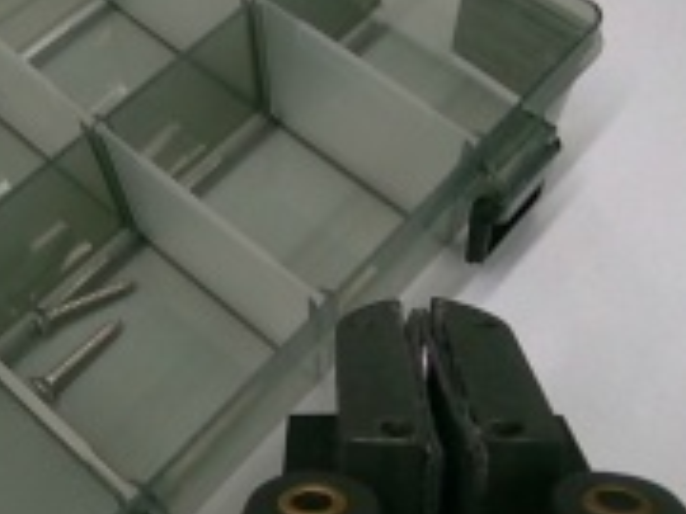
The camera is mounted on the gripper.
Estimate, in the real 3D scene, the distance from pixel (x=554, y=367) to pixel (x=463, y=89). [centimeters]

8.3 centimeters

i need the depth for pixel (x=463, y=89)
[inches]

9.1 inches

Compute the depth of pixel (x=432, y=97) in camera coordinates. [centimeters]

23.0 centimeters

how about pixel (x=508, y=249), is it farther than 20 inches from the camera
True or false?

false

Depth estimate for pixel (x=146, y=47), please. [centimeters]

23.4 centimeters

